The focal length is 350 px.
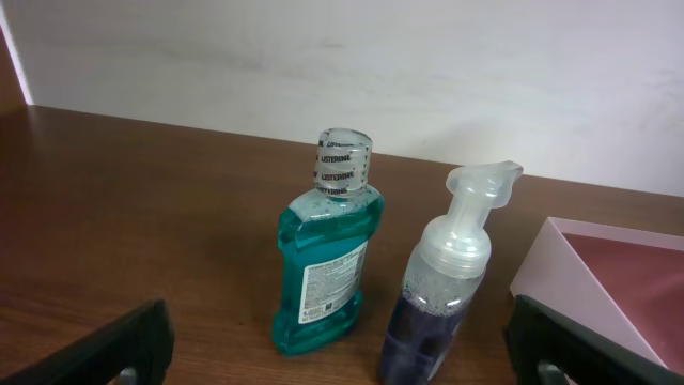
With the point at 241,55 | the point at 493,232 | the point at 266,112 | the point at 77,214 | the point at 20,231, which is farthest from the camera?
the point at 266,112

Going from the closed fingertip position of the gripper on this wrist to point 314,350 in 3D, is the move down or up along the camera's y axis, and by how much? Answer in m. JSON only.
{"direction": "down", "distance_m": 0.089}

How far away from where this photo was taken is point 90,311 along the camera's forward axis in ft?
0.900

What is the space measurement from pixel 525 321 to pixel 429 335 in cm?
13.9

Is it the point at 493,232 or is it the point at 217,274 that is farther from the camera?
the point at 493,232

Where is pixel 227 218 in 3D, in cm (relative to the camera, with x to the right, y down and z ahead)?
(-13.5, 3.0, 40.4)

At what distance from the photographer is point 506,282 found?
1.223ft

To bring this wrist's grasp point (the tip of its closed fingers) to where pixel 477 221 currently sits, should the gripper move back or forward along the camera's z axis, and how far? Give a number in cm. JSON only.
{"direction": "forward", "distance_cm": 10.0}

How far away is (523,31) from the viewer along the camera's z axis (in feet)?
1.703

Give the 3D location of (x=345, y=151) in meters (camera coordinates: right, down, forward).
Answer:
(0.001, -0.023, 0.193)

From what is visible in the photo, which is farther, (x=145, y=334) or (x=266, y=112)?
(x=266, y=112)

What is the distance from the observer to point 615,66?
53.7 centimetres

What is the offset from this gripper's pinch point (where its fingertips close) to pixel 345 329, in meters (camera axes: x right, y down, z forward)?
(0.003, 0.078, 0.189)

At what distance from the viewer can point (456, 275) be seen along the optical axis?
0.642 feet

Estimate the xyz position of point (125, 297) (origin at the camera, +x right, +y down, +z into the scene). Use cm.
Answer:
(-18.3, 8.8, 29.0)

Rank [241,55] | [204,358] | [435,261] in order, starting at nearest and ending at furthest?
[435,261]
[204,358]
[241,55]

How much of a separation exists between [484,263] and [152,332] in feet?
0.573

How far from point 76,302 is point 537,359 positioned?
1.096 feet

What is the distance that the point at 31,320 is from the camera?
261 mm

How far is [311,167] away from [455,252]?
37.5 cm

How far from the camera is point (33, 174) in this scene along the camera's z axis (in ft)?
1.407

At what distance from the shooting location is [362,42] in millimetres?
537

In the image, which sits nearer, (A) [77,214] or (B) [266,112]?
(A) [77,214]

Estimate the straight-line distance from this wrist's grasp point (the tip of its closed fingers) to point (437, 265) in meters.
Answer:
0.116

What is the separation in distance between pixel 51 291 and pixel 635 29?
0.784 m

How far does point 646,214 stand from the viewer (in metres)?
0.561

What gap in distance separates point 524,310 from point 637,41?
0.641 metres
